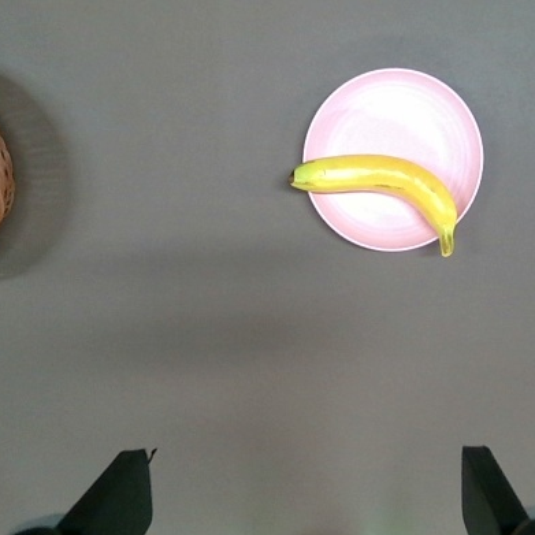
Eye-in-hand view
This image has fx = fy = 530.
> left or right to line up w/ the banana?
right
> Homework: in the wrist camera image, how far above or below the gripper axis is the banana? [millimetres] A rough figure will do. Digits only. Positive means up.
+110
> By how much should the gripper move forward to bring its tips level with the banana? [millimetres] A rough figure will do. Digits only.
414
